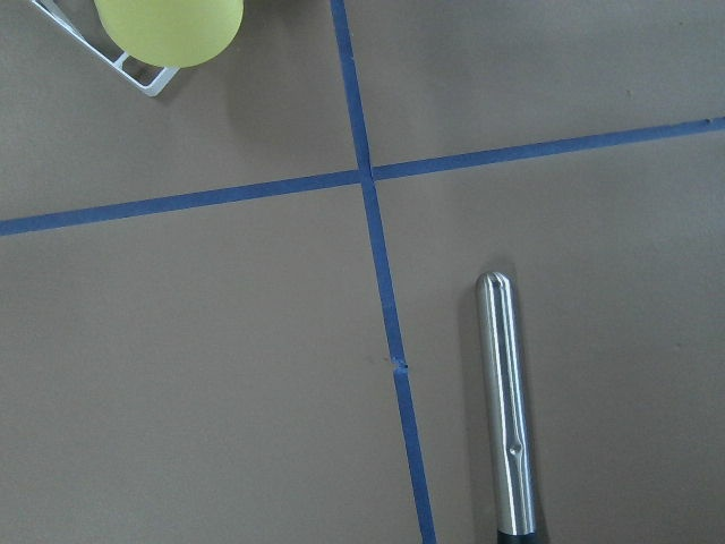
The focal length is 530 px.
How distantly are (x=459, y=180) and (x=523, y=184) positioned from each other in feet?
0.156

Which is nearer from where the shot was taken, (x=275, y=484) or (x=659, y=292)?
(x=275, y=484)

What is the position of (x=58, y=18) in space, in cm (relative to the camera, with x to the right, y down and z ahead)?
(-20.4, -17.2, 35.0)

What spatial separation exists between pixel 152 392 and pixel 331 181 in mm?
185

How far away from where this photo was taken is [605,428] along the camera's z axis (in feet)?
1.235

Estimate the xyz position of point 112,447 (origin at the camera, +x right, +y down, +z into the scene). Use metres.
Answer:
(-0.163, 0.112, 0.343)

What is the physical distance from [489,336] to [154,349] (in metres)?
0.226

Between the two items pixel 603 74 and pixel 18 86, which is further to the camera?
pixel 603 74

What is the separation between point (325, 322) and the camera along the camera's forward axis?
36.1 cm

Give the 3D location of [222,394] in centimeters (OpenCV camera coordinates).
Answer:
(-9.4, 8.0, 35.2)

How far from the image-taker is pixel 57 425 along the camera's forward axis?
34.0 cm

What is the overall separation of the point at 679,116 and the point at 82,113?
1.407 ft

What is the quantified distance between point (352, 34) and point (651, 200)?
0.820 feet

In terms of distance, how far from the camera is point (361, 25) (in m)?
0.375

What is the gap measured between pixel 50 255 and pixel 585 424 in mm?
384

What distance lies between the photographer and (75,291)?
346 millimetres

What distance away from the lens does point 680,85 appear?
1.303 feet

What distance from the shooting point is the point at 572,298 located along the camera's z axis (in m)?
0.379

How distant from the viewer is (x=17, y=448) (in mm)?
337

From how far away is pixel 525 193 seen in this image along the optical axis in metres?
0.380

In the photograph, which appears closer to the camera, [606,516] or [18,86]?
[18,86]
